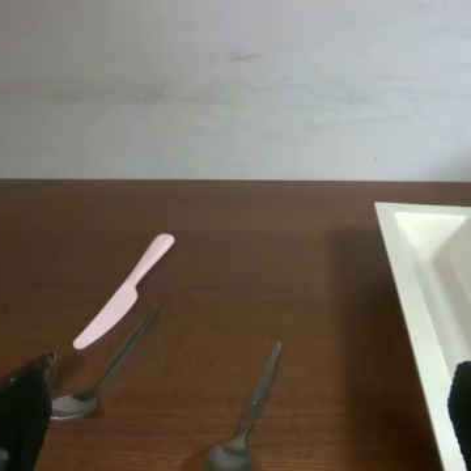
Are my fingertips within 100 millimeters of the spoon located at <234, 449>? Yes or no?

no

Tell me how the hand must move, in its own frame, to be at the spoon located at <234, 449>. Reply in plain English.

The TCP reaches the spoon located at <234, 449> after a tool-frame translation of 11 millimeters to the left, 158 millimeters down and 104 millimeters forward.

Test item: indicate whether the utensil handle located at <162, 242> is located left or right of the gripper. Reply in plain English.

Relative to the end effector, the utensil handle located at <162, 242> falls on the left.

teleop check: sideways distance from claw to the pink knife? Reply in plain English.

Taken left-right from the claw, the pink knife is located 115 millimeters to the left.

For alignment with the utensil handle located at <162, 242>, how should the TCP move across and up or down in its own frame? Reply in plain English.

To line the gripper up with the utensil handle located at <162, 242> in its own frame, it should move 97 millimeters to the left and 135 millimeters down.

